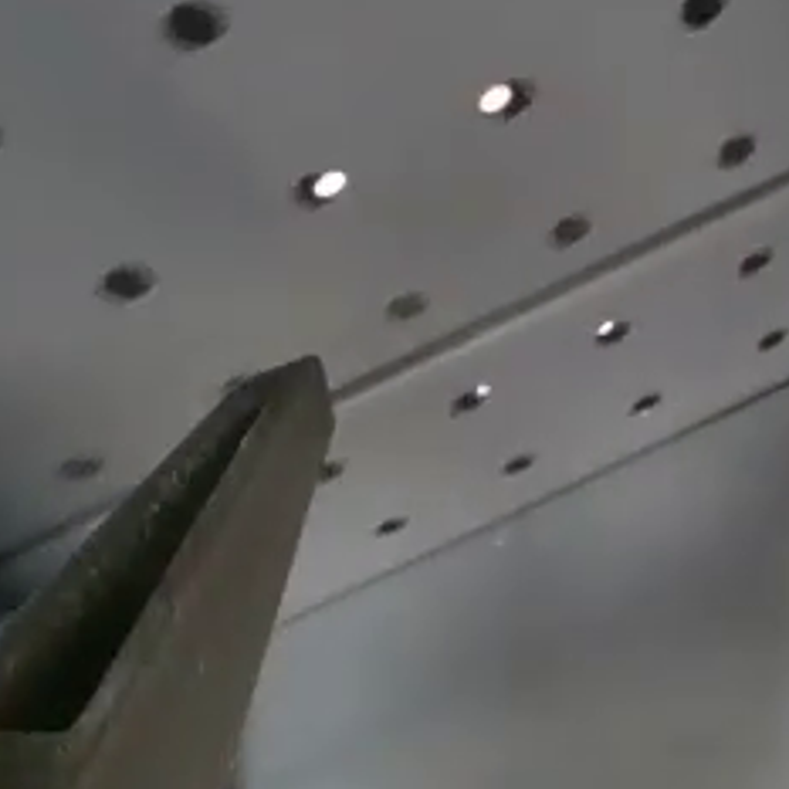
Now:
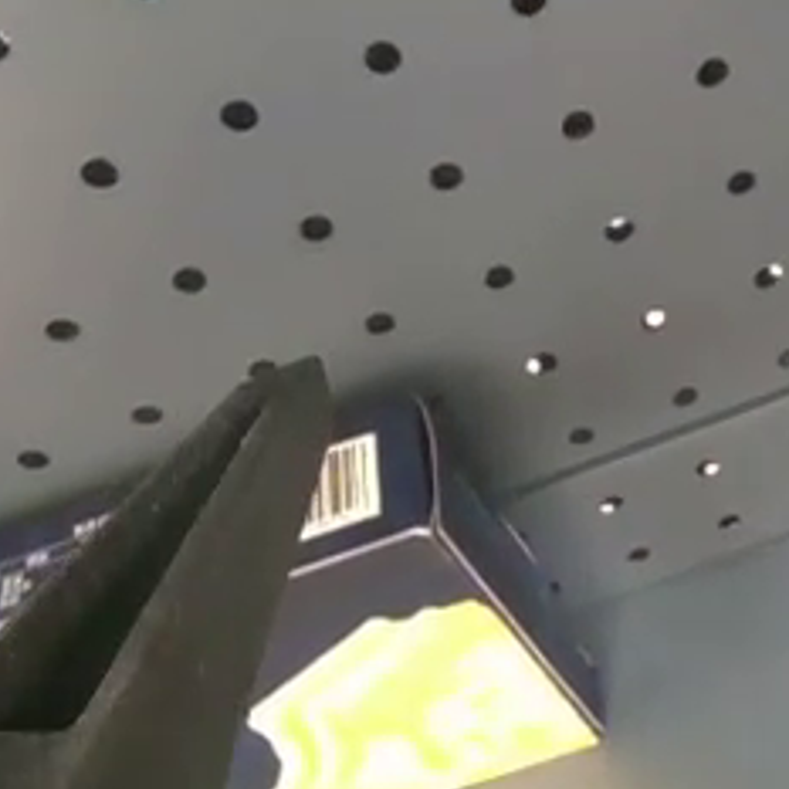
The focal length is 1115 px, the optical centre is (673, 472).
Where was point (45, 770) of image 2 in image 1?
on the gripper
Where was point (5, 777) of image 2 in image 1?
on the gripper
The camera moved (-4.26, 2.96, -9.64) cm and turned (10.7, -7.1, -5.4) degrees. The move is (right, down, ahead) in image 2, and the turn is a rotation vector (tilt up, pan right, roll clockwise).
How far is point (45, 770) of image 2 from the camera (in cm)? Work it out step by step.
In image 1: it moves with the camera, so can't triangulate
Estimated depth ≈ 7.5 cm
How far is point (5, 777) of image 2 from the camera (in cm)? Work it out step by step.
In image 1: it moves with the camera, so can't triangulate
Estimated depth ≈ 7.4 cm
